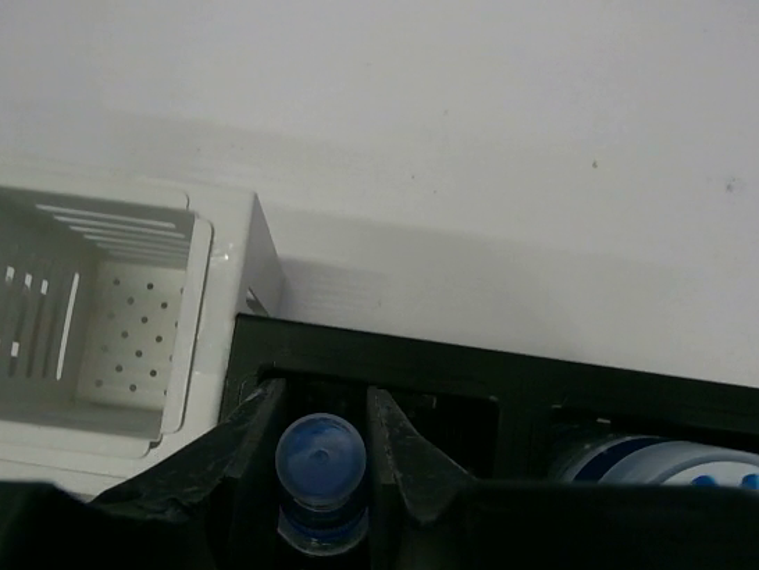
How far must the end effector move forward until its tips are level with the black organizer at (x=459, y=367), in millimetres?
19 mm
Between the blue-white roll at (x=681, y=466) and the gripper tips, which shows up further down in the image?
the blue-white roll at (x=681, y=466)
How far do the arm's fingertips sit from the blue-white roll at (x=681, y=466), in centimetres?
9.2 cm
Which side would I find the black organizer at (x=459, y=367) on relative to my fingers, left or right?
right
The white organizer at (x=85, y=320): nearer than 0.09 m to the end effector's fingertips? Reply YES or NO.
NO
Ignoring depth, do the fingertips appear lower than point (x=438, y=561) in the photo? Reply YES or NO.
NO
